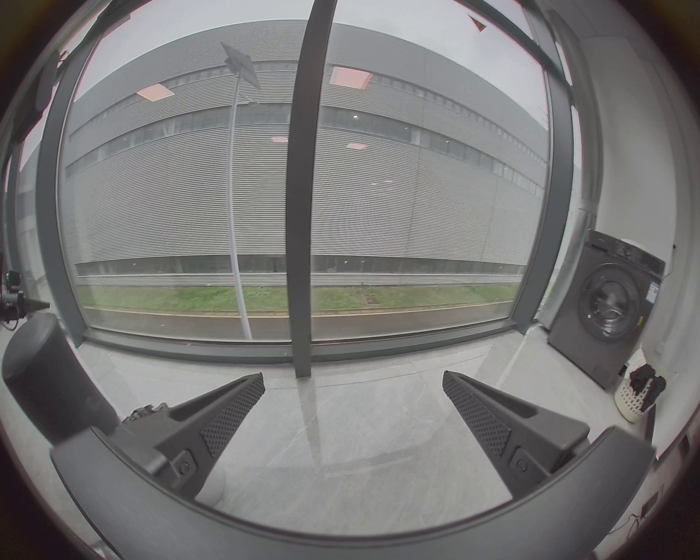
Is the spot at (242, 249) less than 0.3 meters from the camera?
no
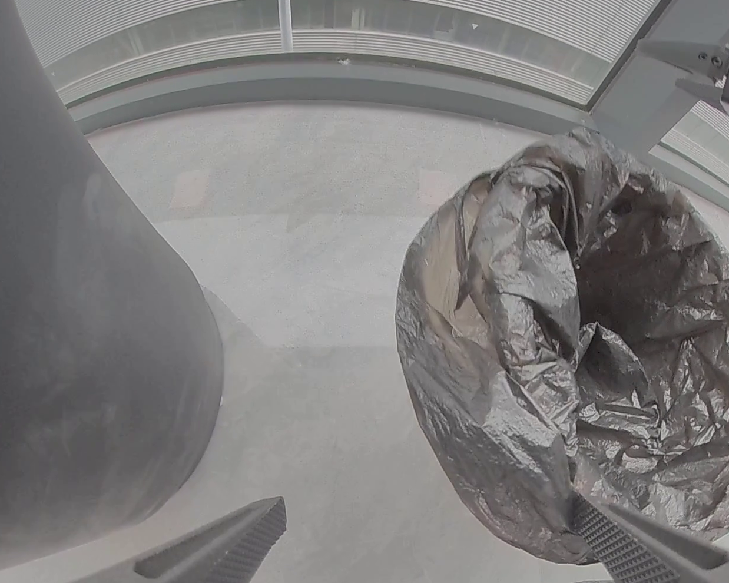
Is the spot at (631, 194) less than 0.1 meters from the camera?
no
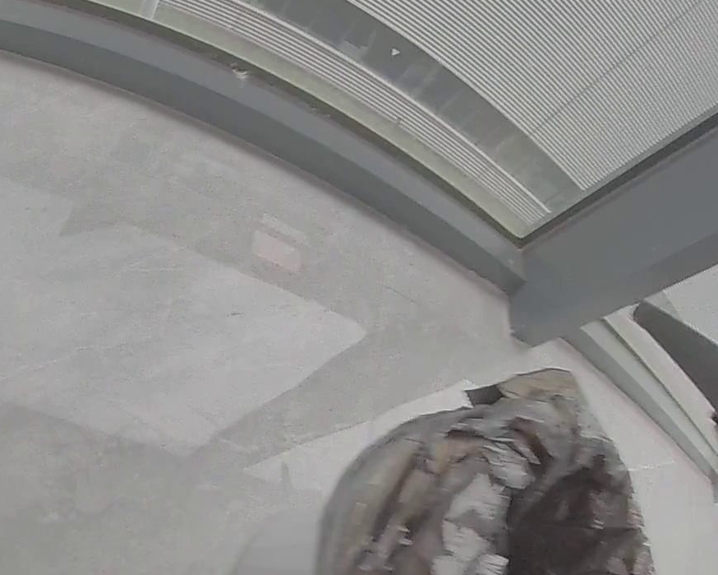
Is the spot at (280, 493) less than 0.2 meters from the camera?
no
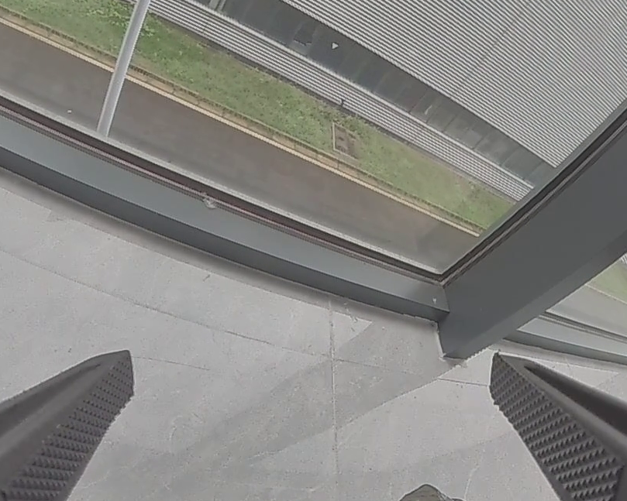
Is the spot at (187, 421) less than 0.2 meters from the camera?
no
